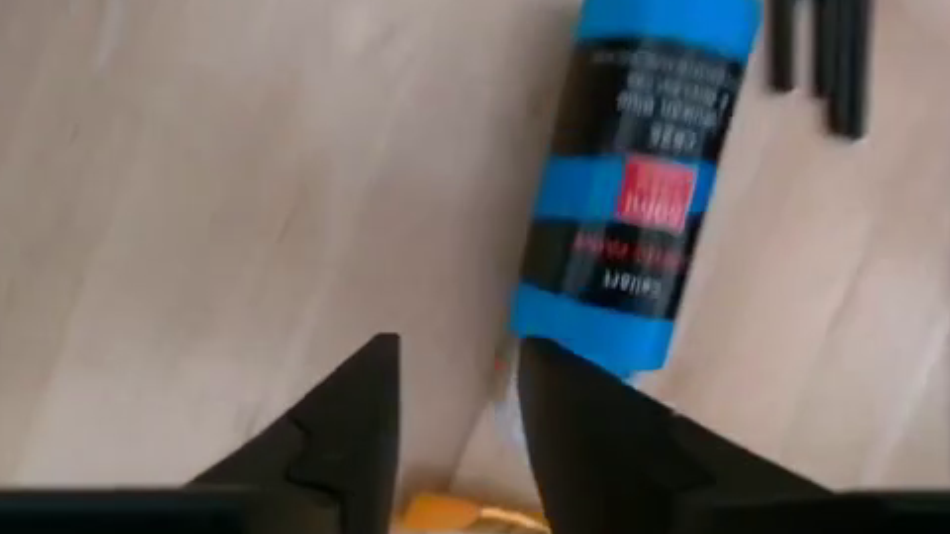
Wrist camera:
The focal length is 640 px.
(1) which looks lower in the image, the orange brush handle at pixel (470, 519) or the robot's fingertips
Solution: The orange brush handle at pixel (470, 519).
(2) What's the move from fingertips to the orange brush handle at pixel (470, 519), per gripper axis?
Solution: Right by 6 mm, down by 57 mm, forward by 27 mm.
